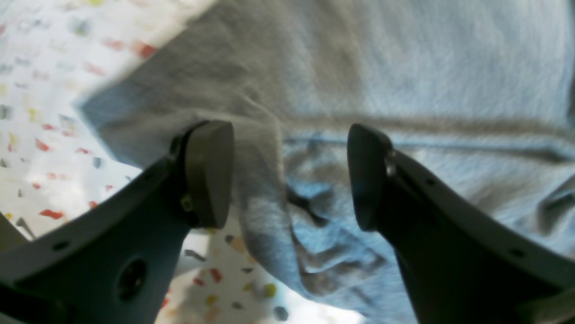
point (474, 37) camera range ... 162 millimeters
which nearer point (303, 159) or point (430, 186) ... point (430, 186)
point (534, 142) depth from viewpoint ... 165 millimeters
